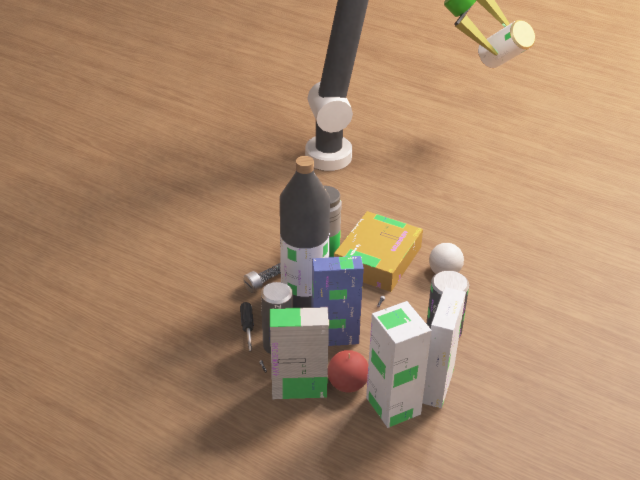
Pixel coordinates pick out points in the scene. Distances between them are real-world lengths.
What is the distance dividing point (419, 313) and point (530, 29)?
693mm

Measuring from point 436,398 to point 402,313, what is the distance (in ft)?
0.625

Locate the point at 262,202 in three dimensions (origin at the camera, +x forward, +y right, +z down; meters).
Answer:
(1.986, -0.122, -0.080)

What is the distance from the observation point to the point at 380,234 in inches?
72.14

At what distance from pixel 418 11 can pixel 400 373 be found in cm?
151.6

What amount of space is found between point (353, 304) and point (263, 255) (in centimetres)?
31.2

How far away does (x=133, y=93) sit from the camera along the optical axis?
2.320 metres

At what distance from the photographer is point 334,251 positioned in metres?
1.835

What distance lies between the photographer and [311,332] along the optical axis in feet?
4.830

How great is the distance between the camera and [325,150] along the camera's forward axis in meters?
2.065

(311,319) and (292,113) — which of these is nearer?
(311,319)

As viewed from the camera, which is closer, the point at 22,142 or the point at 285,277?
the point at 285,277

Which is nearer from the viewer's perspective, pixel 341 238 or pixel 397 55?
pixel 341 238

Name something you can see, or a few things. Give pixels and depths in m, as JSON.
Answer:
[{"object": "screwdriver", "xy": [247, 321], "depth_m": 1.682}, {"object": "box", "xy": [397, 363], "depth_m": 1.432}]

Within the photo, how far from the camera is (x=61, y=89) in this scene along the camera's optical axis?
91.73 inches

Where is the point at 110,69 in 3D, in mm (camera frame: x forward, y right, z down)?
(2409, -541, -440)

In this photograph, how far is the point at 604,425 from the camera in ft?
5.043

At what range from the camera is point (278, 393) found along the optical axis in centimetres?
156.1
